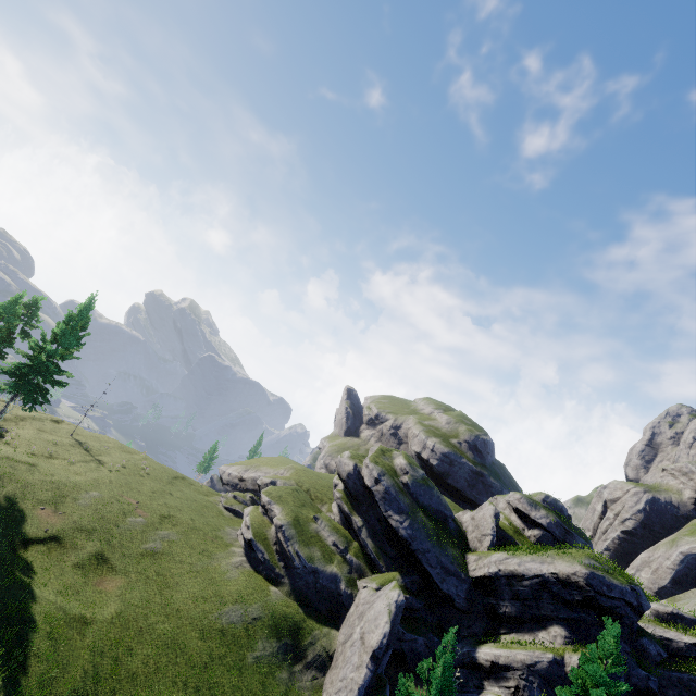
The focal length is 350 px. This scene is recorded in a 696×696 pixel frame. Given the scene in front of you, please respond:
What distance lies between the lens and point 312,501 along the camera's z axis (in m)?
41.0

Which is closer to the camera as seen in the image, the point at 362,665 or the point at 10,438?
the point at 362,665

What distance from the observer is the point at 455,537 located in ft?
110

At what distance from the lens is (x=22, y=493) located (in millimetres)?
27016

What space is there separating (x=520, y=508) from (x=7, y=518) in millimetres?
44171

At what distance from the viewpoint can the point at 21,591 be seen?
775 inches

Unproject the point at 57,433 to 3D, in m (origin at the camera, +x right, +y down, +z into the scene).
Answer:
(-35.79, 10.50, 42.81)

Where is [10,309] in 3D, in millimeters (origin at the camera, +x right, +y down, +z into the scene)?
(-38964, -4455, 40156)

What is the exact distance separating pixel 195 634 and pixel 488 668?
21013mm

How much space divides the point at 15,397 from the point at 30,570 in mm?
14877

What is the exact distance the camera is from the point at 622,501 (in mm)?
57531

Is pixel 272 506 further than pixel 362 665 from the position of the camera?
Yes

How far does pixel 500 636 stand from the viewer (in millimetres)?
26984

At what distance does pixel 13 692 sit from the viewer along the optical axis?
15.1m

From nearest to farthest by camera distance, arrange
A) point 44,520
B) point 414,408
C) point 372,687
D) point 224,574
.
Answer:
point 372,687, point 44,520, point 224,574, point 414,408

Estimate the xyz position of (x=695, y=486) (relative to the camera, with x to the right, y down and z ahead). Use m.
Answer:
(55.97, 22.34, 56.06)

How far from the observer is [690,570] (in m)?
45.3

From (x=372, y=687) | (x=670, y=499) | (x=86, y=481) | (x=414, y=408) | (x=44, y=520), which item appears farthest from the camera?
(x=414, y=408)

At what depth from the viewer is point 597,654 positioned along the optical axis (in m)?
19.2

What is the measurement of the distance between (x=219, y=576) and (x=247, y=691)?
8.75 meters

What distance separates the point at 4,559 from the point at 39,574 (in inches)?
85.7

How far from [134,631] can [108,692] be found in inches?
147

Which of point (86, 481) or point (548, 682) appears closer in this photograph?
point (548, 682)
